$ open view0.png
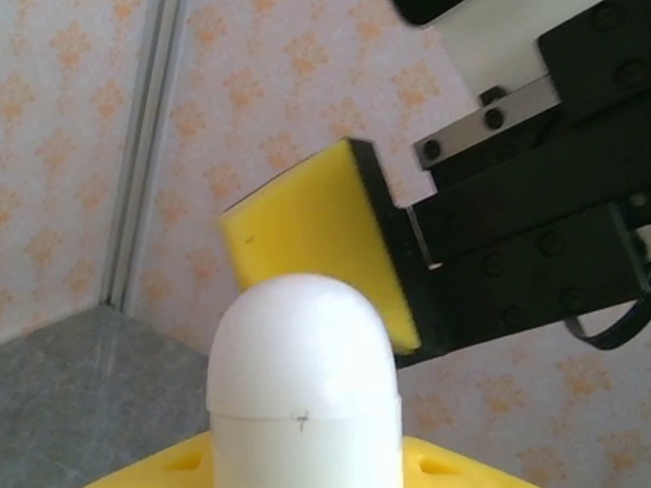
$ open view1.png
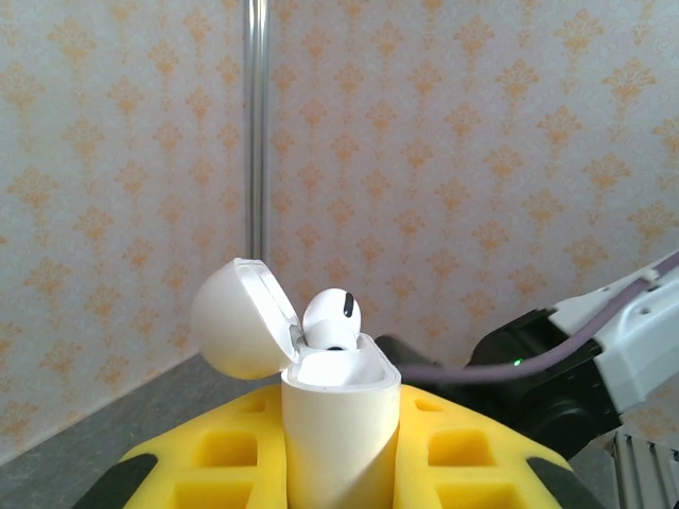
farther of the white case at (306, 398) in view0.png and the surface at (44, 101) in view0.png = The surface at (44, 101) in view0.png
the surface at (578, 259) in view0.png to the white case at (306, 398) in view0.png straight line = 4.4 inches
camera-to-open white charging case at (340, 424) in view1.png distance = 2.5 inches
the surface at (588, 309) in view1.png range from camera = 10.6 inches
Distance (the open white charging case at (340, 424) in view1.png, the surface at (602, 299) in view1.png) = 10.6 inches
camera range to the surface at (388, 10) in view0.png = 27.0 inches
